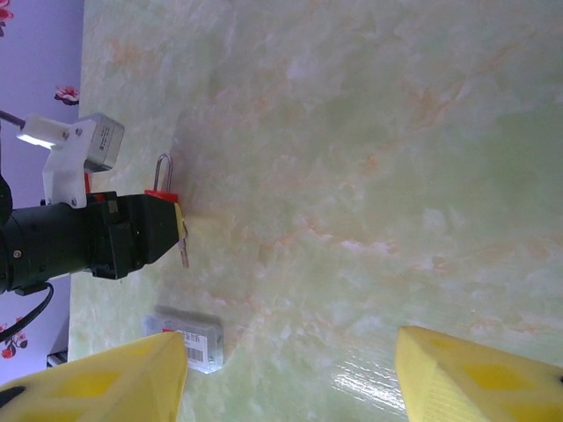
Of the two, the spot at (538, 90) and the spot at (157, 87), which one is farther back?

the spot at (157, 87)

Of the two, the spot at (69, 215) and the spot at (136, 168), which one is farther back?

the spot at (136, 168)

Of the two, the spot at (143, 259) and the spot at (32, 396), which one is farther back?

the spot at (143, 259)

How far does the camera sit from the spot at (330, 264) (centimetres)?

25.2 cm

